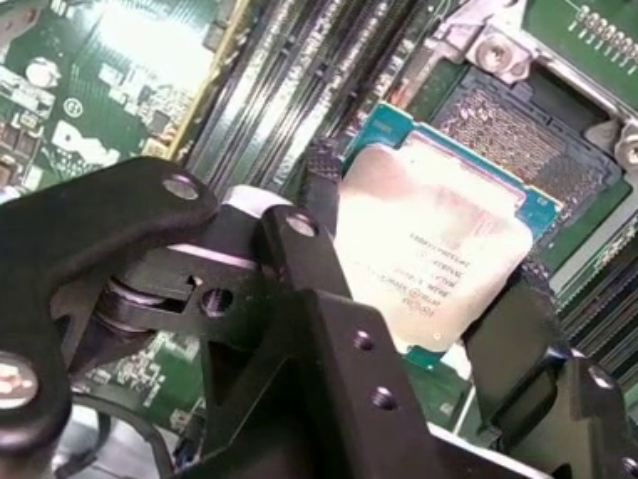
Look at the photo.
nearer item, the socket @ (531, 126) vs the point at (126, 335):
point at (126, 335)
